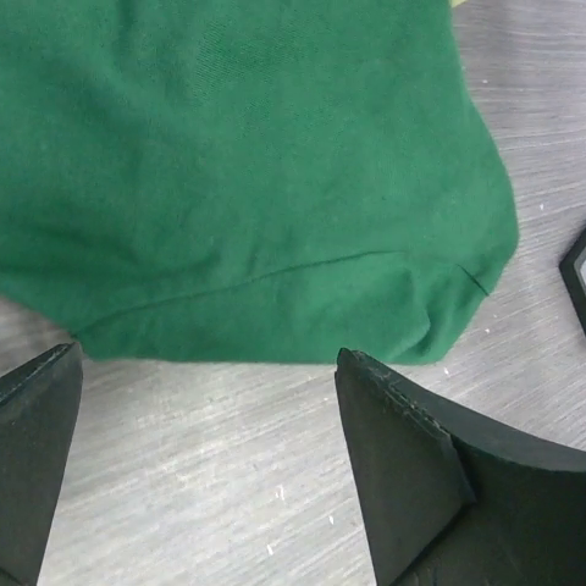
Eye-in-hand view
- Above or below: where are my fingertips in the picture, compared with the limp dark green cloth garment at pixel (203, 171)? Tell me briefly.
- The fingertips appear below the limp dark green cloth garment at pixel (203, 171) in the picture.
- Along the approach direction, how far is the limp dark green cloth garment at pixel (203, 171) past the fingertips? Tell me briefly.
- 47mm or so.
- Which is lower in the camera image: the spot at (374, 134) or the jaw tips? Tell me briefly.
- The jaw tips are lower in the camera image.
